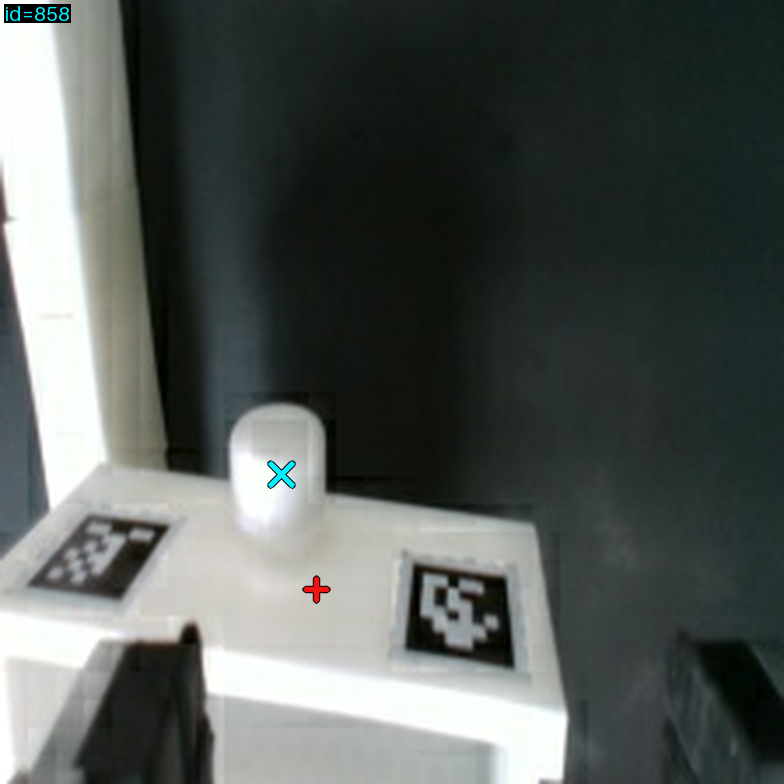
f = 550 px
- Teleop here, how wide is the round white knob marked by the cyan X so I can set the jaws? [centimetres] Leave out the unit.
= 1.7
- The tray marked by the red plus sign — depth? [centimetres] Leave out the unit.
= 11.2
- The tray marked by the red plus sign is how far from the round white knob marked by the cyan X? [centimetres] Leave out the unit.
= 1.7
